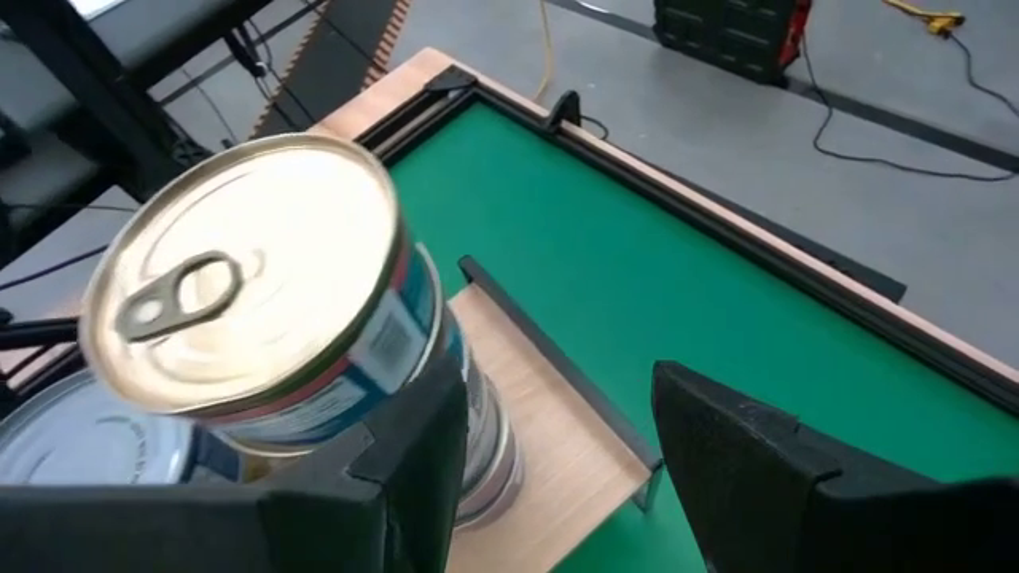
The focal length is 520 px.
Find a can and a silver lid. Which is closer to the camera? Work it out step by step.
Can: pixel (80, 440), depth ~ 18.5 cm
Silver lid: pixel (281, 209), depth ~ 14.4 cm
Depths: 14.4 < 18.5
Closer to the camera: silver lid
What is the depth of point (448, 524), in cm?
8.6
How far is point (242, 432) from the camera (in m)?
0.134
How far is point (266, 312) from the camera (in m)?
0.127
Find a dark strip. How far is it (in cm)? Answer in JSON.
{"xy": [475, 276], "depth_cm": 39.3}
